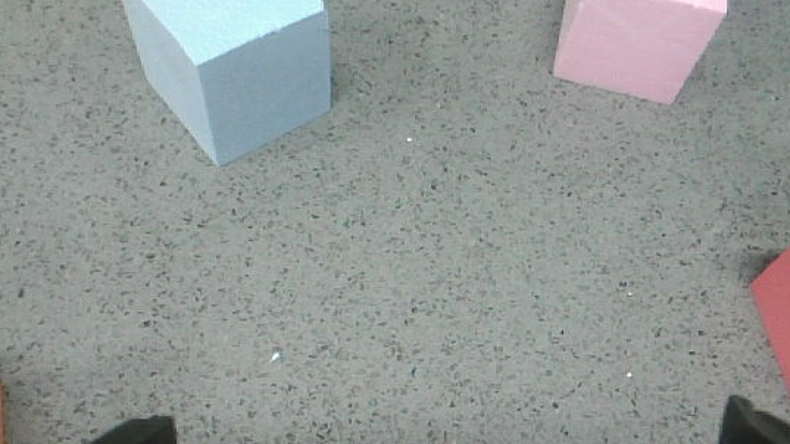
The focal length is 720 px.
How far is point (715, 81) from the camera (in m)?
0.38
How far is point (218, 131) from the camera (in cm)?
29.7
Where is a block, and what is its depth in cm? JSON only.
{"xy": [233, 47], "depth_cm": 26.9}
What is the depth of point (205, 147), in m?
0.31
